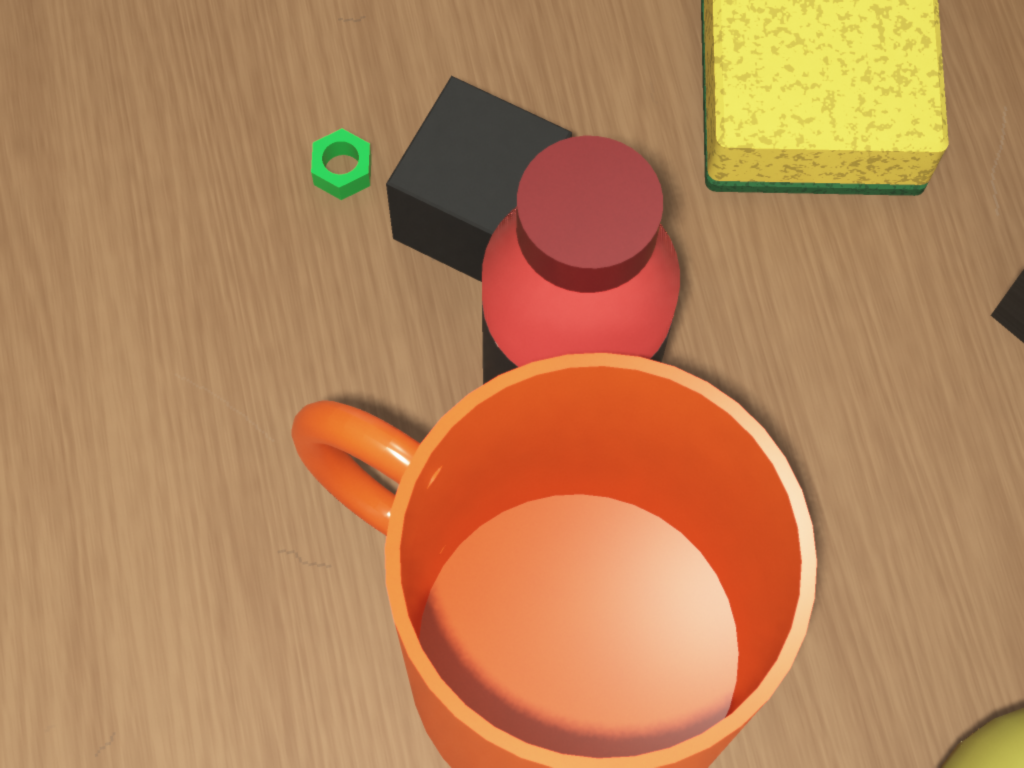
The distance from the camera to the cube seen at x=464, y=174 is 46.1 centimeters.
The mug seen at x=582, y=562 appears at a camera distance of 46.0 centimeters.
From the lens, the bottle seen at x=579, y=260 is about 35.5 centimeters away.
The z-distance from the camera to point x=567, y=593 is 45.7 centimeters.
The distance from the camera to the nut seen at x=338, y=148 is 49.9 centimeters.
